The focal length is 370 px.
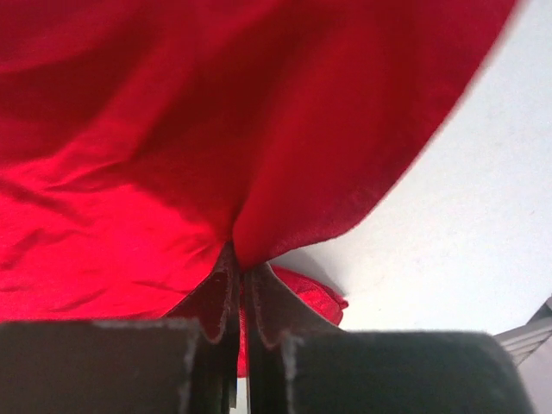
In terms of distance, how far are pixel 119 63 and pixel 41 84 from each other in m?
0.022

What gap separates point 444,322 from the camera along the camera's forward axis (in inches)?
12.38

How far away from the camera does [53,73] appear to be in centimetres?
9.3

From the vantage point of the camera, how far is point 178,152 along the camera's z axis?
0.387 feet

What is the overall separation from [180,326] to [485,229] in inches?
8.97

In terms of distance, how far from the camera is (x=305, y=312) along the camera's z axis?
8.3 centimetres

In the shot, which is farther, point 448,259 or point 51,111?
point 448,259

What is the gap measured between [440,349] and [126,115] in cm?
10.2

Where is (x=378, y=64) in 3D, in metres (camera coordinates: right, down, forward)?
(0.030, -0.042, 0.112)

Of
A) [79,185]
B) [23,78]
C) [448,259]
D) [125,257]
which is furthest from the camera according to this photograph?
[448,259]

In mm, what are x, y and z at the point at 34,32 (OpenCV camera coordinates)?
(-58, -42, 84)

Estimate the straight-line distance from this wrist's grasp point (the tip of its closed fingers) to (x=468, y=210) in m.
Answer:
0.125

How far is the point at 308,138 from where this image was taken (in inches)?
4.82

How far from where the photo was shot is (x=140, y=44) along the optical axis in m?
0.093

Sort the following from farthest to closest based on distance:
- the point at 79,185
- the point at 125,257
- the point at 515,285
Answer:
the point at 515,285, the point at 125,257, the point at 79,185

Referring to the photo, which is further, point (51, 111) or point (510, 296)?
point (510, 296)

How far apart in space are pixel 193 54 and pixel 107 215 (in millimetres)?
65

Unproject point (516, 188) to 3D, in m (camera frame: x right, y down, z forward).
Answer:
(0.122, -0.009, 0.199)

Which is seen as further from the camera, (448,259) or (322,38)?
(448,259)

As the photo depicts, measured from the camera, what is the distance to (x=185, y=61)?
10.0 cm

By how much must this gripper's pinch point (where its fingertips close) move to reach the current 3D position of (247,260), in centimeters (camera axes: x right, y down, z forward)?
(0.4, 0.0, -2.8)

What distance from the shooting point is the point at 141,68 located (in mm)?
98

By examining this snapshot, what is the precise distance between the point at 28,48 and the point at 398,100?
0.346ft

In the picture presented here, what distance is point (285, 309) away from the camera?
0.083 metres

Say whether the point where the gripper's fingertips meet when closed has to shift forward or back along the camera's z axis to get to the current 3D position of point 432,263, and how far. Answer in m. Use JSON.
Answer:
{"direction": "forward", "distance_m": 0.082}

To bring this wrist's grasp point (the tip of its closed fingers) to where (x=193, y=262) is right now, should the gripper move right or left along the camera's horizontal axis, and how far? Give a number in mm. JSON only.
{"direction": "left", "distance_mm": 21}

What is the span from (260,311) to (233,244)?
57mm
